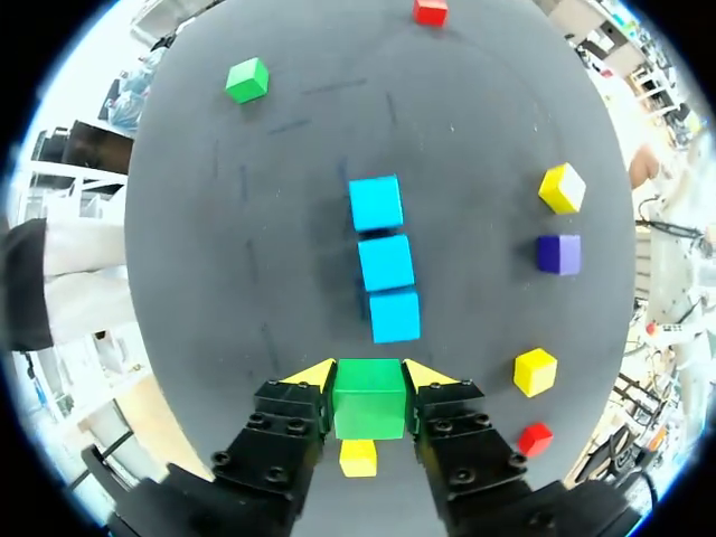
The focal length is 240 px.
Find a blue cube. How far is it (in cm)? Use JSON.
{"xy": [376, 206], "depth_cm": 13.8}
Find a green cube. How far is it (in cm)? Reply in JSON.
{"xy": [369, 386], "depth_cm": 8.9}
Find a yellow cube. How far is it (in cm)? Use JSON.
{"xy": [535, 366], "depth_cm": 15.1}
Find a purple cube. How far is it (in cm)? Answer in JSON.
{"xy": [557, 251], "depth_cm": 13.9}
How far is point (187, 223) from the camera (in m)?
0.172
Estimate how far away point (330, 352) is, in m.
0.179
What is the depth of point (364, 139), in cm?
16.0
